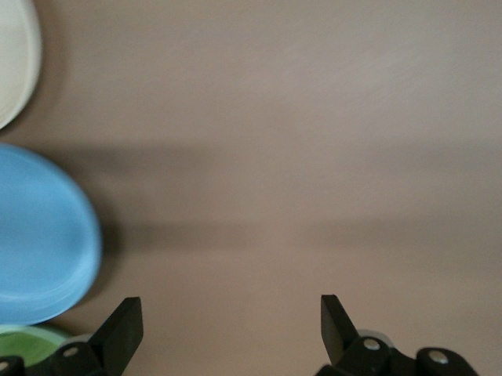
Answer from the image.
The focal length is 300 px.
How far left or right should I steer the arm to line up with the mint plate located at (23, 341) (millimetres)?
left: 253 mm
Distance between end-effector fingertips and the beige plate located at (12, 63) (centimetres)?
29.8 cm
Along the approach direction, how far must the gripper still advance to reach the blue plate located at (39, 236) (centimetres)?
16.2 cm
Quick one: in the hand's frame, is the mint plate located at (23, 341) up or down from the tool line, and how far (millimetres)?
down: 138 mm
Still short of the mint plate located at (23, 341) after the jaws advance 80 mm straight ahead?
yes
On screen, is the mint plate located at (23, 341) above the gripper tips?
no
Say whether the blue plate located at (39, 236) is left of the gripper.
yes
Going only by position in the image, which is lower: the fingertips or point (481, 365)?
point (481, 365)
